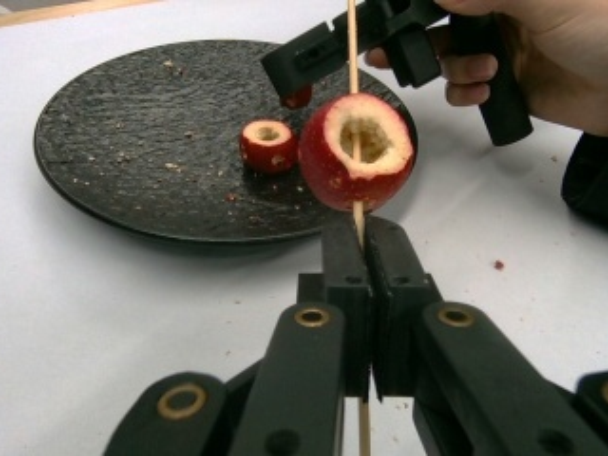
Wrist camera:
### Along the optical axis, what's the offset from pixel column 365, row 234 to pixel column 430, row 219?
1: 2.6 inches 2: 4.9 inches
2

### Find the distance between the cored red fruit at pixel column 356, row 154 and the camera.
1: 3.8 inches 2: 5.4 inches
1

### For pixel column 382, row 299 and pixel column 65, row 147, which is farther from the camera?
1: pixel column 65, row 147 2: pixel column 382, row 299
1

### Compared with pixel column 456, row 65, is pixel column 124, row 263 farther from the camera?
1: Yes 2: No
2

